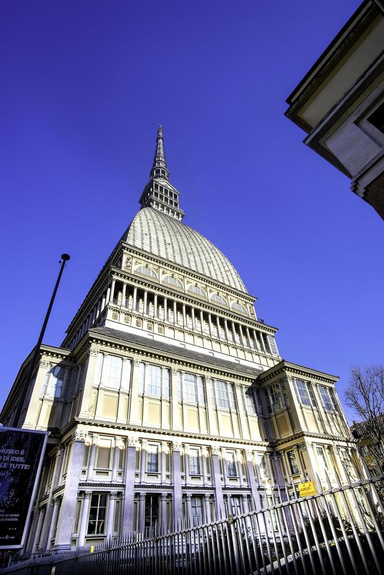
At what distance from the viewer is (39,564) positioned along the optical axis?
63.2ft

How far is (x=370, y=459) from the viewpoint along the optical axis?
41.2m

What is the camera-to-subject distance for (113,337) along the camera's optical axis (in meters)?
31.8

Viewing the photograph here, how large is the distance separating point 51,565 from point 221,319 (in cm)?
3504

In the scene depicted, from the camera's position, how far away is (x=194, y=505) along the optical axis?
88.8 ft

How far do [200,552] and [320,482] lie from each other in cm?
2660

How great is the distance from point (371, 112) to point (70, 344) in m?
48.6

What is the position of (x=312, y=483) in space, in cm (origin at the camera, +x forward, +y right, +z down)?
(2877, 1033, 1685)

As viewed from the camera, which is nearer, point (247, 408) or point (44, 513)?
point (44, 513)

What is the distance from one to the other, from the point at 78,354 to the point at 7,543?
72.9 ft

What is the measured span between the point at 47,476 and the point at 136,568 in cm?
2061

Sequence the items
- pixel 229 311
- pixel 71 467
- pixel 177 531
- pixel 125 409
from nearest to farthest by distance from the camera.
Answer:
pixel 177 531, pixel 71 467, pixel 125 409, pixel 229 311

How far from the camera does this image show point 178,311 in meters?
46.3

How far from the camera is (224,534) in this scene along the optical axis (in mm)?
9211

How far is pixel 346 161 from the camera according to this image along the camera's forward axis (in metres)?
14.3

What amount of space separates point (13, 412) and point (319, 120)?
1720 inches

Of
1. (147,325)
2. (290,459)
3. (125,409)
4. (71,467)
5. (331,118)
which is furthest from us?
(147,325)

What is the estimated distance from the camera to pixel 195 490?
2742cm

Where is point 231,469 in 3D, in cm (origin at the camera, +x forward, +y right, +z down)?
(3083, 365, 1676)

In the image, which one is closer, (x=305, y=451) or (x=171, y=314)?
(x=305, y=451)

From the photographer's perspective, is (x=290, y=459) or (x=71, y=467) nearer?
(x=71, y=467)

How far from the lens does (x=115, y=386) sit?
29.3 meters

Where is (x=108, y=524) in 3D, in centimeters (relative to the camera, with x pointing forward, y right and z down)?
(2295, -574, 1631)
